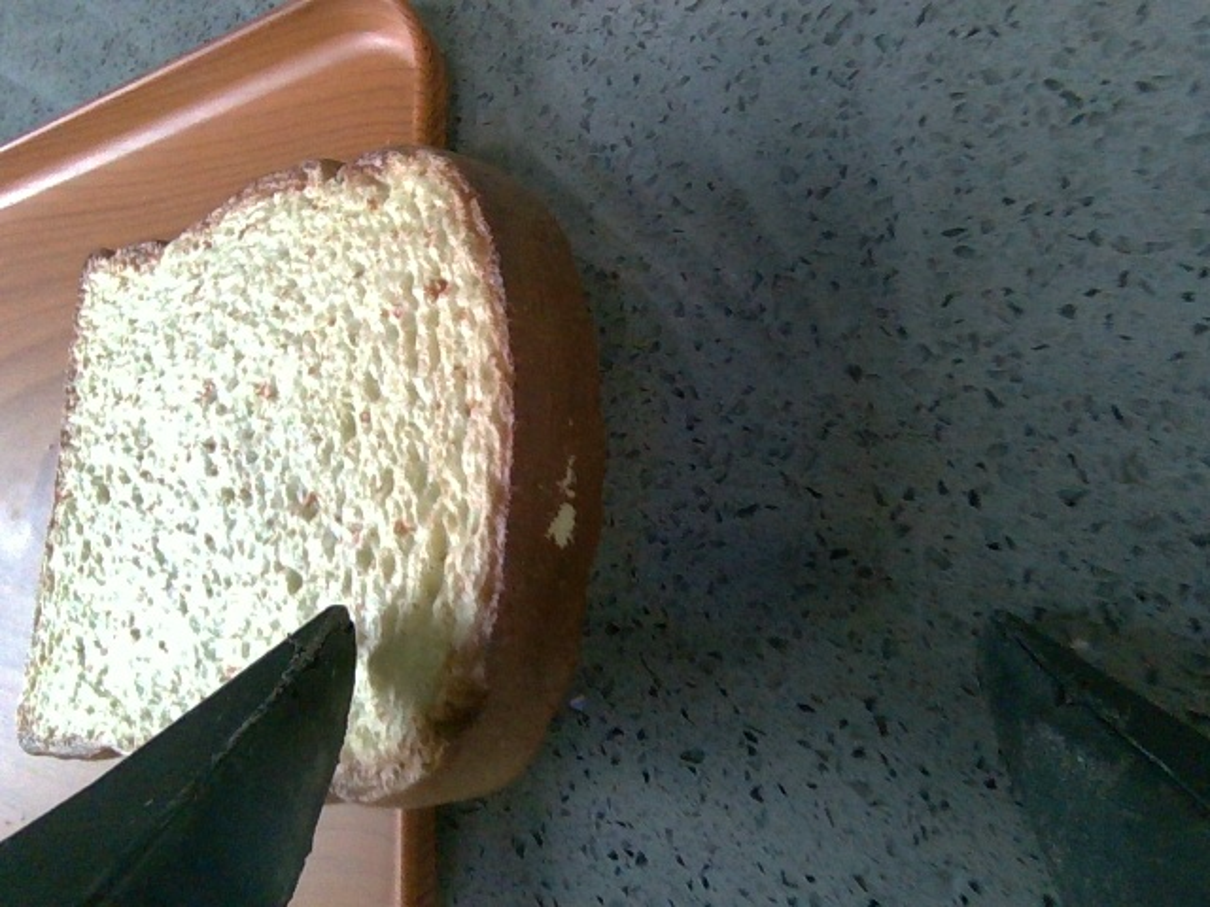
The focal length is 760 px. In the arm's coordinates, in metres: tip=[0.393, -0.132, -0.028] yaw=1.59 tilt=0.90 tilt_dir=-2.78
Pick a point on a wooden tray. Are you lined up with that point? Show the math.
Wooden tray: at (337, 80)
Spot straight below the gripper: (711, 643)
Gap right in the picture ≈ -0.084 m
Gap up in the picture ≈ 0.131 m
Picture right, in the arm's axes = (cos(yaw), sin(yaw)) = (cos(1.59), sin(1.59)) = (-0.019, 1.000)
Picture up, in the arm's axes = (-sin(yaw), cos(yaw)) = (-1.000, -0.019)
Move = gap right × picture right + gap up × picture up = -0.084 × (-0.019, 1.000) + 0.131 × (-1.000, -0.019) = (-0.129, -0.086) m
Target = tip + move = (0.393, -0.132) + (-0.129, -0.086) = (0.264, -0.218) m
Length of the move = √((-0.129)² + (-0.086)²) = 0.155 m
Lined up (within 0.02 m)? 0.155 ≥ 0.02, so no
